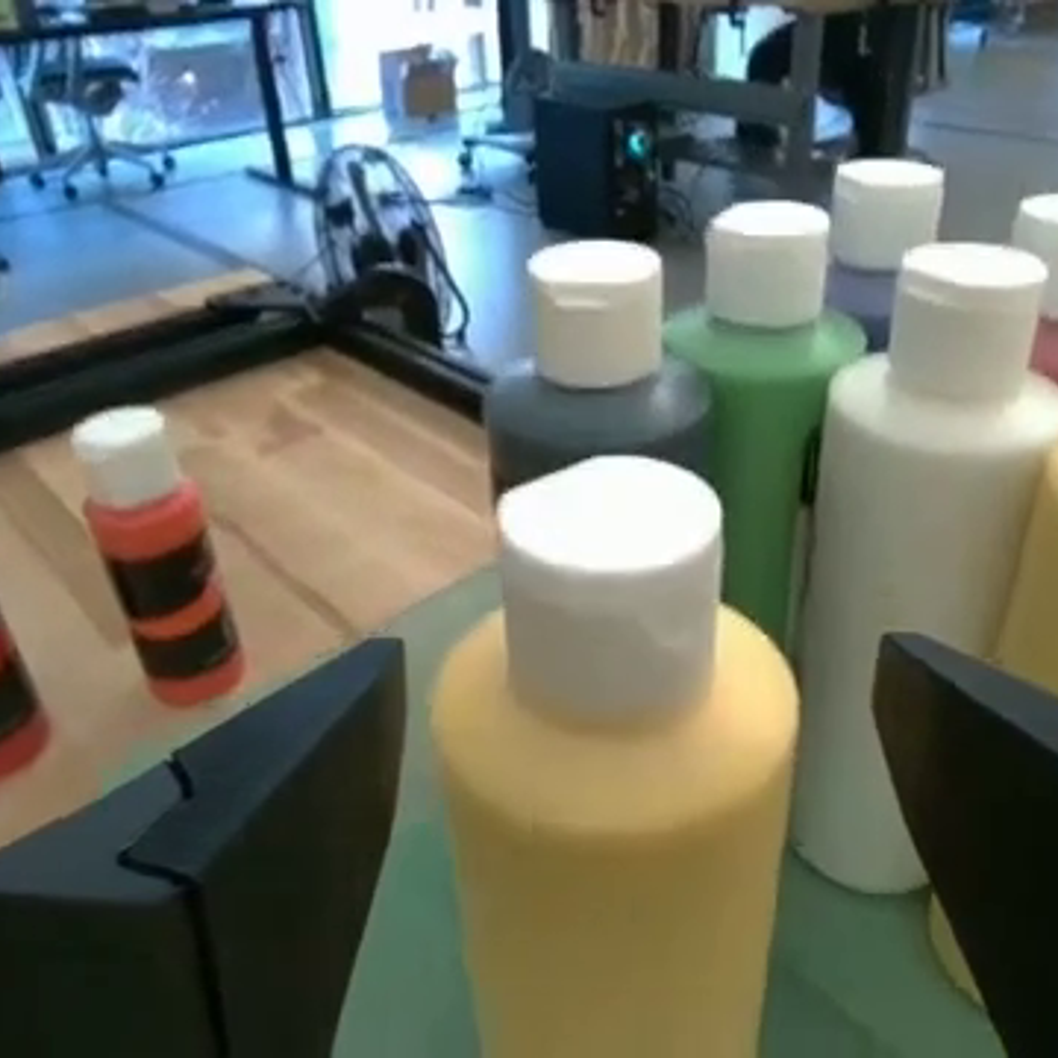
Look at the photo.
For a vector drawn from the small paint bottle near (145, 512) to the white cap near (615, 524) in image coordinates, does its horizontal component point right or left?
[A] left [B] right

[B] right

If this photo were rotated a quarter turn clockwise, which part would the small paint bottle near (145, 512) end up in, top or bottom?
[A] top [B] bottom

[A] top

If an editor dragged the two together until they overlapped, respecting occlusion by depth, which of the yellow bottle near (615, 692) or the small paint bottle near (145, 512) would stay fully visible?
[A] the small paint bottle [B] the yellow bottle

[B] the yellow bottle

Suppose a cable pulls the small paint bottle near (145, 512) and the yellow bottle near (615, 692) toward the lens at the same speed. Does the yellow bottle near (615, 692) arrive first?
[A] no [B] yes

[B] yes

